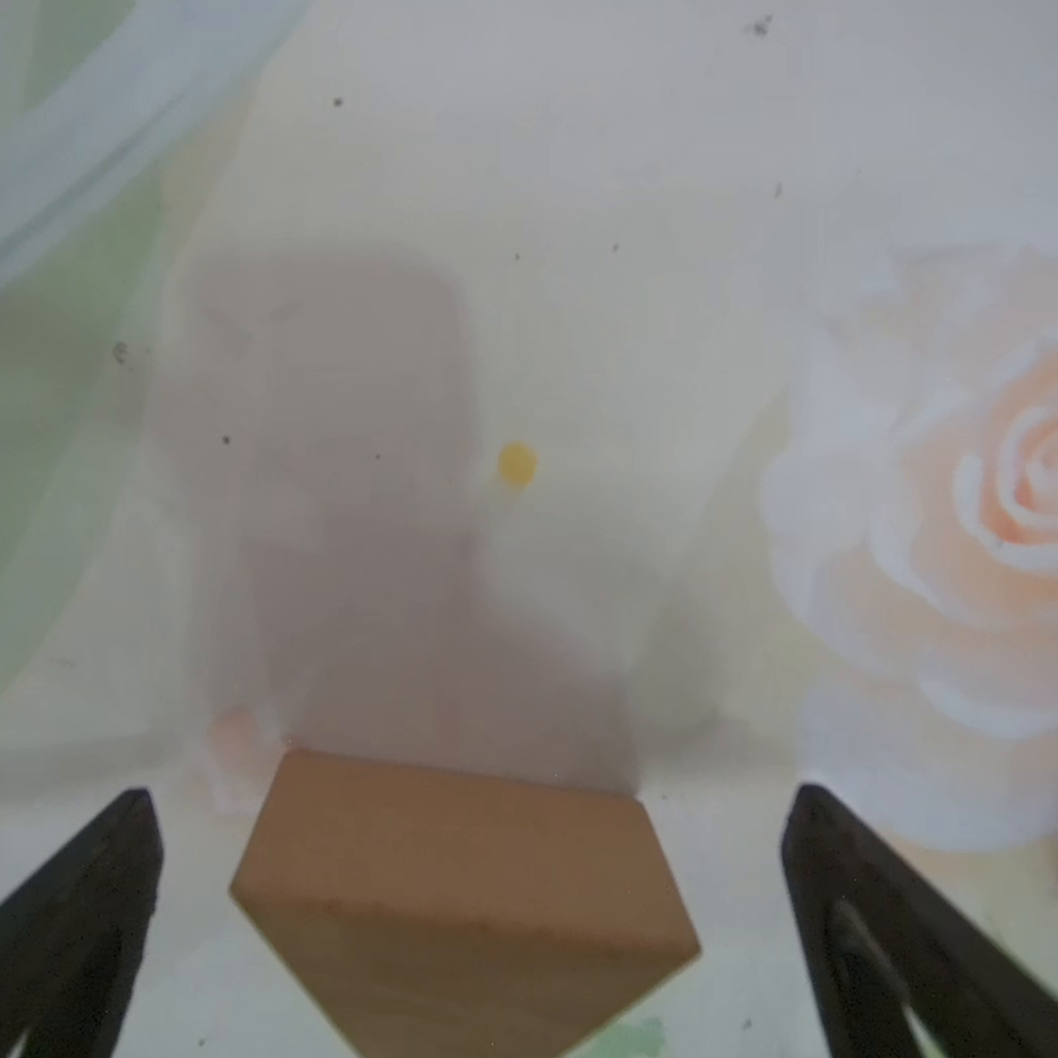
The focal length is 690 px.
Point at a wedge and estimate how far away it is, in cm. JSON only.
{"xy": [468, 899], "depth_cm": 8.7}
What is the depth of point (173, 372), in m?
0.103
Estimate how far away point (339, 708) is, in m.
0.109
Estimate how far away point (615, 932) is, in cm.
8.6
